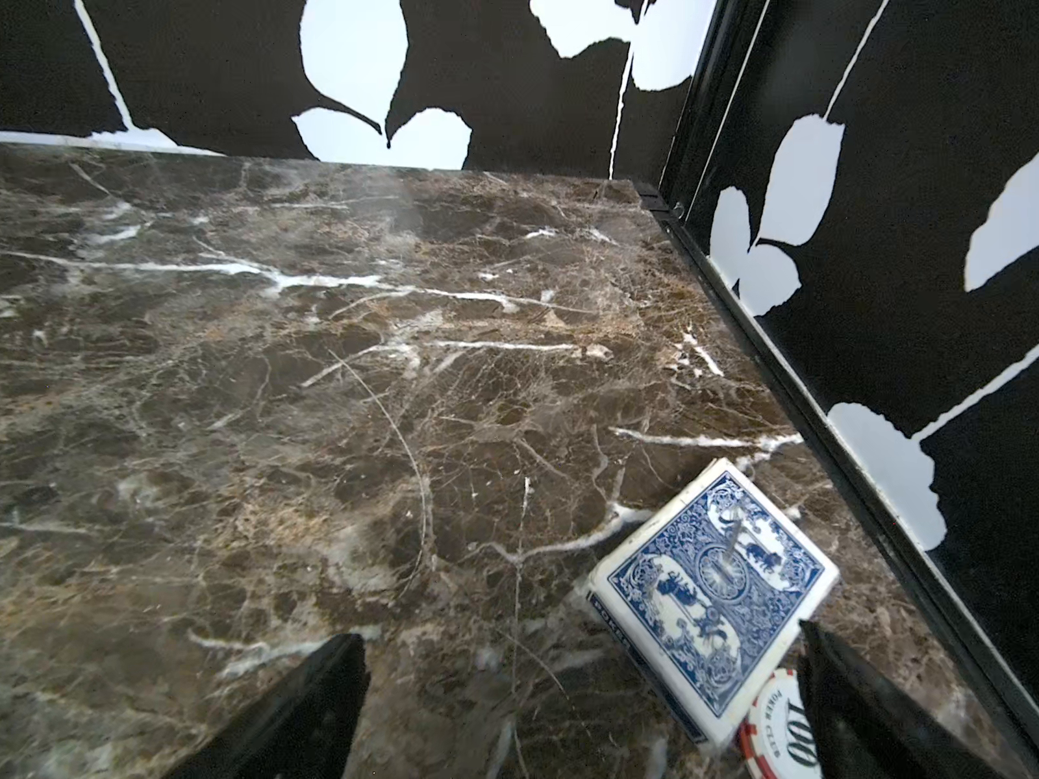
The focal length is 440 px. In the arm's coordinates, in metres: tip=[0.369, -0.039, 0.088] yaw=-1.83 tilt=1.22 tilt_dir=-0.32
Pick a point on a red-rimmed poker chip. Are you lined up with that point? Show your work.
Red-rimmed poker chip: at (782, 724)
Spot straight below the gripper: (543, 720)
Gap right in the picture ≈ 0.086 m
Gap up in the picture ≈ 0.001 m
Picture right, in the arm's axes = (cos(yaw), sin(yaw)) = (cos(-1.83), sin(-1.83)) = (-0.256, -0.967)
Picture up, in the arm's axes = (-sin(yaw), cos(yaw)) = (0.967, -0.256)
Move = gap right × picture right + gap up × picture up = 0.086 × (-0.256, -0.967) + 0.001 × (0.967, -0.256) = (-0.021, -0.083) m
Goal = tip + move = (0.369, -0.039) + (-0.021, -0.083) = (0.348, -0.122) m
Distance to move = √((-0.021)² + (-0.083)²) = 0.086 m
Lined up (within 0.02 m)? 0.086 ≥ 0.02, so no
